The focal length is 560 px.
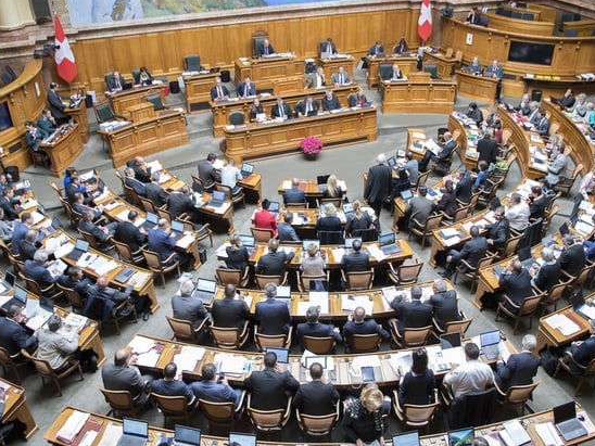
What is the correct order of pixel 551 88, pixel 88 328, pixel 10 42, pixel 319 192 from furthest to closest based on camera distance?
pixel 551 88 → pixel 10 42 → pixel 319 192 → pixel 88 328

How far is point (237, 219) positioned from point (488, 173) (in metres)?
6.08

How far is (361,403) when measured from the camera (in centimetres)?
637

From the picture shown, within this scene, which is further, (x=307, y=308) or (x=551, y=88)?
(x=551, y=88)

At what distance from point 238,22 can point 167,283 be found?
12050 millimetres

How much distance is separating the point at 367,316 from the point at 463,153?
7912 millimetres

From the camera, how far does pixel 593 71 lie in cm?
1893

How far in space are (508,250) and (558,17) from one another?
15957mm

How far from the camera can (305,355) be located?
25.1ft

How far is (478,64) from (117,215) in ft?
43.7

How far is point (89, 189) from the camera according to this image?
40.8 feet

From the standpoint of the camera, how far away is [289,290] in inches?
343

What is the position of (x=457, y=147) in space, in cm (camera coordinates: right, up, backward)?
(438, 208, -1535)

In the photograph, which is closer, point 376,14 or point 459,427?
point 459,427

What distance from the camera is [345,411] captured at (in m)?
6.53

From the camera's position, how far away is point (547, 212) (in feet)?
38.2

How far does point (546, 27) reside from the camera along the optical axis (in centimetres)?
1966

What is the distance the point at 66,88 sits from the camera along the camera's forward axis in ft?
59.4

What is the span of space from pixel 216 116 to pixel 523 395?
12.0 metres

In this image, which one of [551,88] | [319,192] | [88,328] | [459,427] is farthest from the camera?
[551,88]

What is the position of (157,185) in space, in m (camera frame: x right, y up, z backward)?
(-3.10, 0.85, -12.56)

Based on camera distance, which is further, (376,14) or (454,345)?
(376,14)

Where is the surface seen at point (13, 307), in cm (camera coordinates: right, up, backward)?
(-413, -123, -824)
